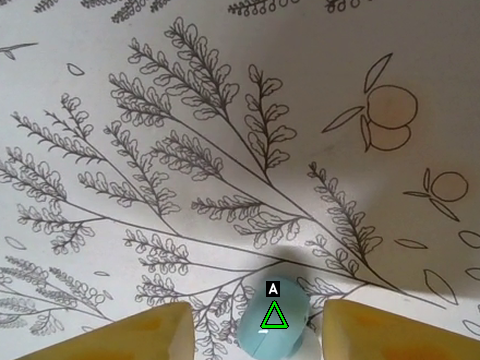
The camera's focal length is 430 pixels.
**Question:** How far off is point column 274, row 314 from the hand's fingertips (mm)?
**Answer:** 7 millimeters

